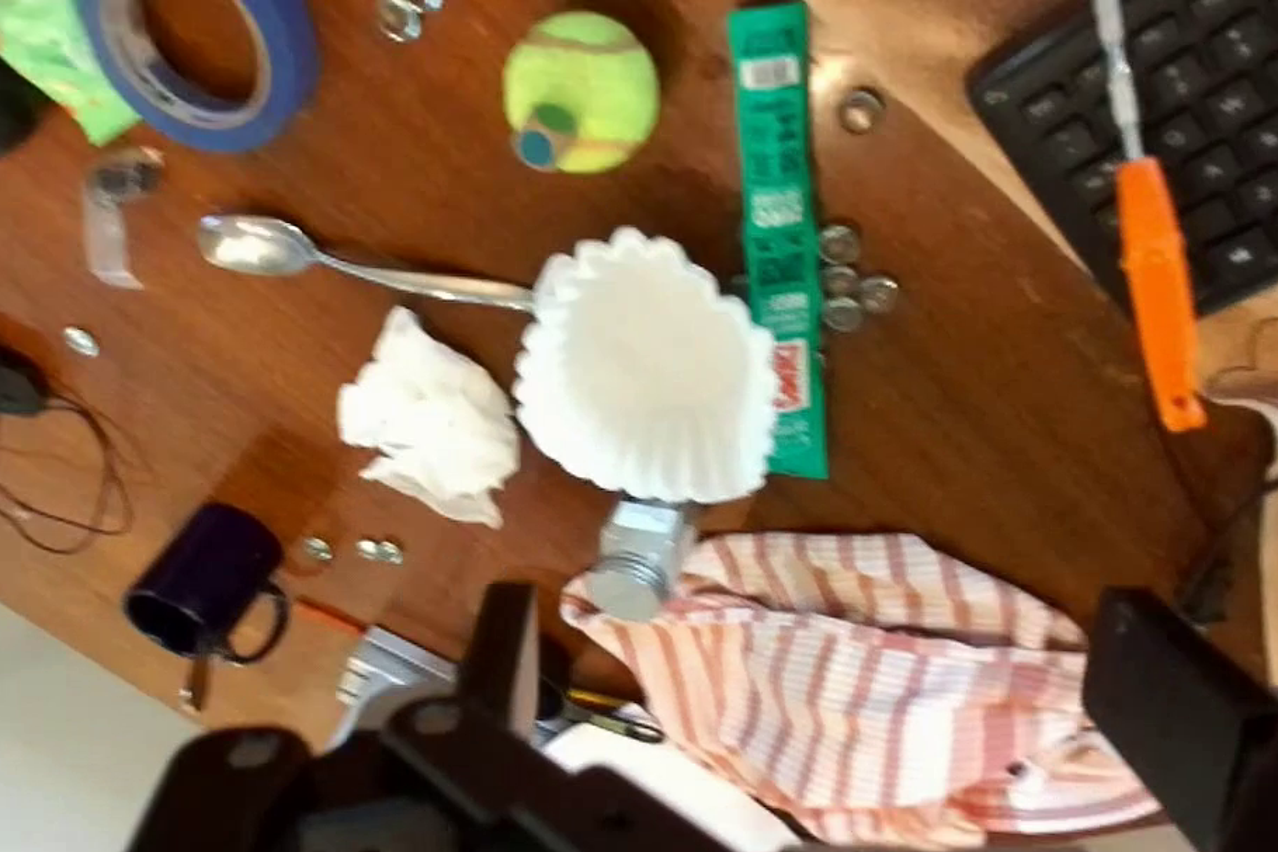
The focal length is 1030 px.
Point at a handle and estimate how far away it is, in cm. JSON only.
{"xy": [1157, 271], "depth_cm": 35.8}
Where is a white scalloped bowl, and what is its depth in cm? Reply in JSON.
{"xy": [645, 388], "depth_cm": 57.7}
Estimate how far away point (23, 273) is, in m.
0.694
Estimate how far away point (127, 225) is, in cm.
62.8
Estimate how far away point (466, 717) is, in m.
0.115
